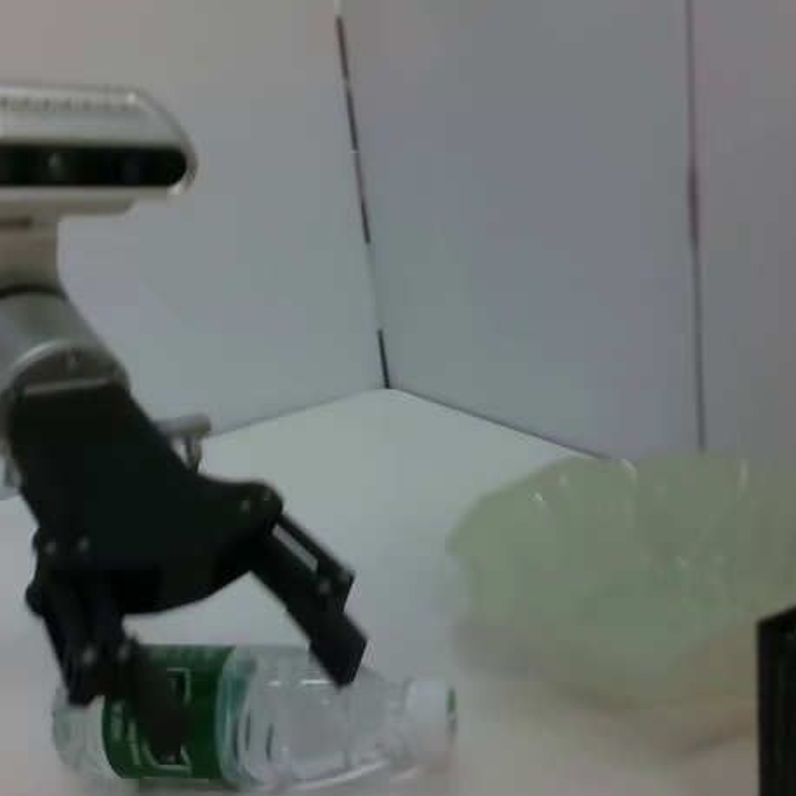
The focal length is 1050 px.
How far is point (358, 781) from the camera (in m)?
0.466
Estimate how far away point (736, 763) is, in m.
0.441
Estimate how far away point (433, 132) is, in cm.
85.8
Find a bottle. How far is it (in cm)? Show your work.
Pixel: (273, 729)
Edges: (54, 718), (456, 718)
Span in the image = 456 − 54 = 402 px
True span ≈ 17.8 cm
Distance from the camera = focal length × true span / span in the image = 1050 × 17.8 / 402 = 46.5 cm
